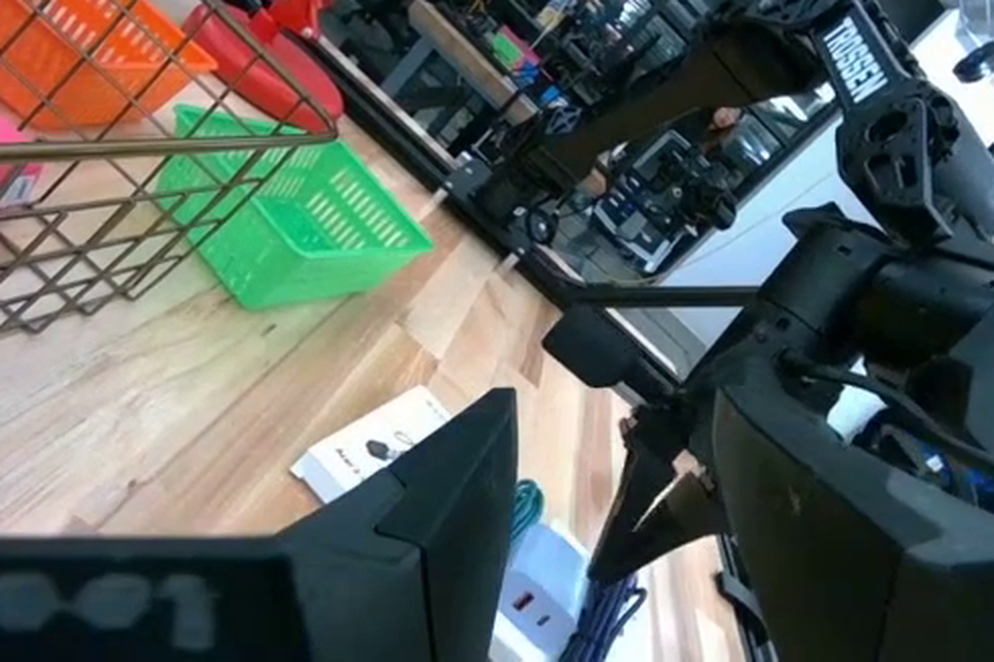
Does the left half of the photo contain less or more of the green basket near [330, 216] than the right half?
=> more
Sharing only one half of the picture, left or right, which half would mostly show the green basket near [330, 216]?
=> left
